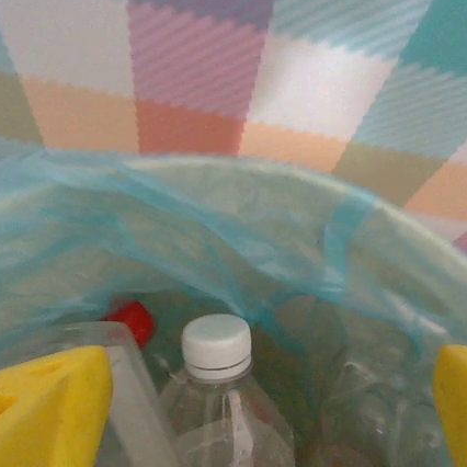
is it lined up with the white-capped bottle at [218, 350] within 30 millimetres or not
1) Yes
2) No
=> 2) No
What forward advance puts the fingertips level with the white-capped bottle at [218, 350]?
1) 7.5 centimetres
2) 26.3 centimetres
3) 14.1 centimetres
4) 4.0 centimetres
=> 1) 7.5 centimetres
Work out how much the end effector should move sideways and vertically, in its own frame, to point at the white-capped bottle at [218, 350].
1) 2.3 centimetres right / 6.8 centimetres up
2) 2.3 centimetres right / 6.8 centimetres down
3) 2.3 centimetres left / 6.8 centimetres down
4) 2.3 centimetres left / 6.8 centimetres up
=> 3) 2.3 centimetres left / 6.8 centimetres down
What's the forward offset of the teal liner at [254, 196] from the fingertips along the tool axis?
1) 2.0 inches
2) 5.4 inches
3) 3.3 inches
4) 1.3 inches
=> 3) 3.3 inches
